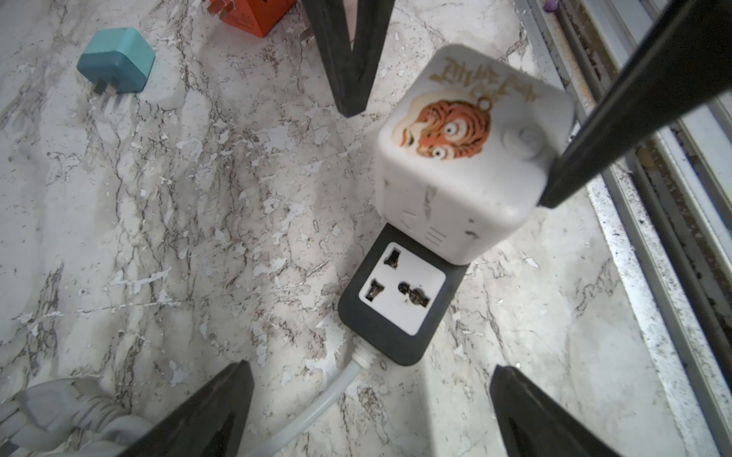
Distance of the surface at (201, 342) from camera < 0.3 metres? yes
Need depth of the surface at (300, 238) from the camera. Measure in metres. about 0.178 metres
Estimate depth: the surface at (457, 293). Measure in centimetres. about 15.8 centimetres
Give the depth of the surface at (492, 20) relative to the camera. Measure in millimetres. about 229 millimetres
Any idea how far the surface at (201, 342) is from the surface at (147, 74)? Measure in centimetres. about 23.7 centimetres
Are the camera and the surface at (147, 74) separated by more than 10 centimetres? yes
